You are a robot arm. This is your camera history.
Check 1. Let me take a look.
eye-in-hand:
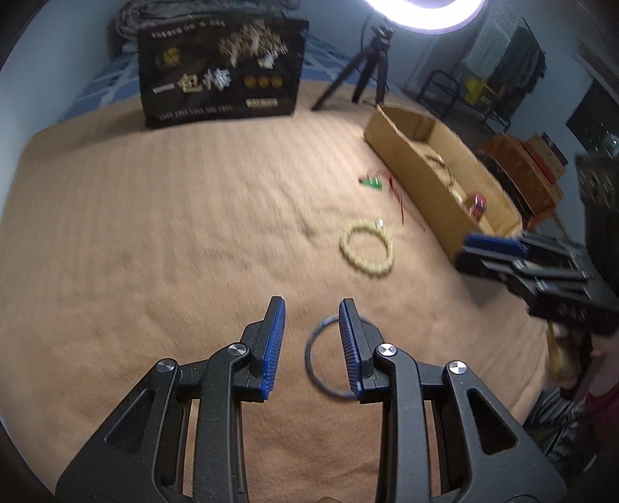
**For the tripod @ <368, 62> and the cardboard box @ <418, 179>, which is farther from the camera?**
tripod

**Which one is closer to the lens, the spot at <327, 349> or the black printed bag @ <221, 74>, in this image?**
spot at <327, 349>

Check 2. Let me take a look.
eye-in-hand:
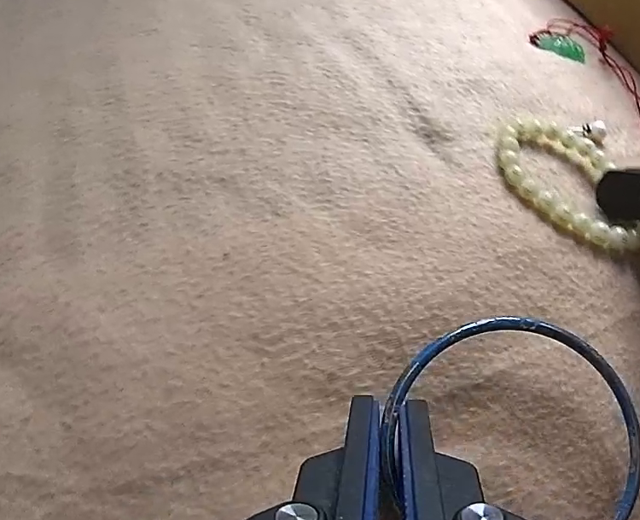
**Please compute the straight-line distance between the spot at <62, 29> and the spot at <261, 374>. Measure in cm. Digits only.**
18.1

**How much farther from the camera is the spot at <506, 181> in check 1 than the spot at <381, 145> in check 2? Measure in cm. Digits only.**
107.9

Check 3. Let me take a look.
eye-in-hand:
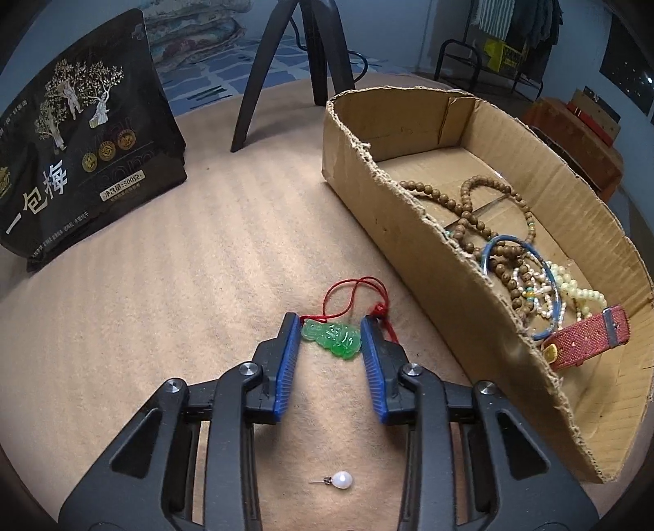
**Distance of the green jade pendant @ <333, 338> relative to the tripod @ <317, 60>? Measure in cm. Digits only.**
25.7

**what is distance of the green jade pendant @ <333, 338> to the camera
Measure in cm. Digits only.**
11.8

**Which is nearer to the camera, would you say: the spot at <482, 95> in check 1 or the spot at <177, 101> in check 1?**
spot at <177, 101> in check 1

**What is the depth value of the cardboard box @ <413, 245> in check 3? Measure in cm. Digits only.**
9.9

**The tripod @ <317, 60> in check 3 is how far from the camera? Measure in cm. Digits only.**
20.1

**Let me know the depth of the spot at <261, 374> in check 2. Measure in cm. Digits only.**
13.4

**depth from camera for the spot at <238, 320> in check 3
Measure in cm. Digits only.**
12.3

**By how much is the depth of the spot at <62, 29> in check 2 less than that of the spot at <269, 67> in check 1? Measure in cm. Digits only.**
7.1

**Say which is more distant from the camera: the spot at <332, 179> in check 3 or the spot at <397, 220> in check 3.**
spot at <332, 179> in check 3

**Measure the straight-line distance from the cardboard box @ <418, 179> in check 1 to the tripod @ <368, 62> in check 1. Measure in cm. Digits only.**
25.2

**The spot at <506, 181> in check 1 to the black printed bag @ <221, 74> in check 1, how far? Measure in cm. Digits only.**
187.0

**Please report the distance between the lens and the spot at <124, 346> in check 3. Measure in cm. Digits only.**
10.7

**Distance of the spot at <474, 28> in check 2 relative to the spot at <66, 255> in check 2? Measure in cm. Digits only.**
21.6

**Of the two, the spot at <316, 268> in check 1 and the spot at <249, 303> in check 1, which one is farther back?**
spot at <316, 268> in check 1

